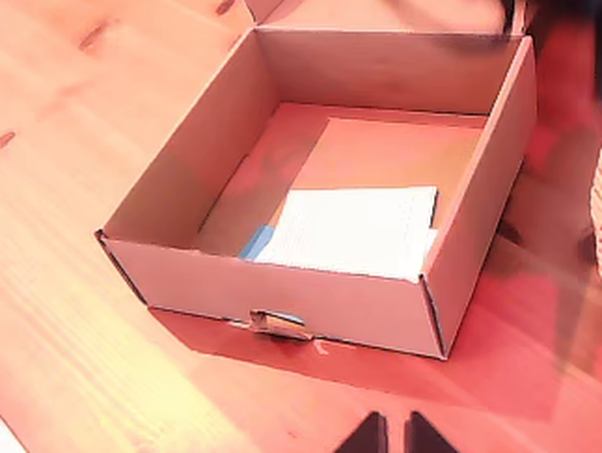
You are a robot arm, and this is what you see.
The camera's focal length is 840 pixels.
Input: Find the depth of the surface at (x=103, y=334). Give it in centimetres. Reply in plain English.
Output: Roughly 53.1 cm from the viewpoint.
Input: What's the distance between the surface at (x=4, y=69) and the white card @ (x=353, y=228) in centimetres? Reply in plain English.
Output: I'd say 42.5 cm.
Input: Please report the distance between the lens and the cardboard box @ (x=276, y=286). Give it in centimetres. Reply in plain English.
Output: That's 44.5 cm.
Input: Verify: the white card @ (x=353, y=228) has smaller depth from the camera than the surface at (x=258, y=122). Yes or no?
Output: Yes
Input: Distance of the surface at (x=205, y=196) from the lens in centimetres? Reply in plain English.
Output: Around 56.8 cm.
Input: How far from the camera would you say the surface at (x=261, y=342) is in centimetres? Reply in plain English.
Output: 49.2 cm from the camera.
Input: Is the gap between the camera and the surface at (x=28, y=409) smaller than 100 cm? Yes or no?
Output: Yes
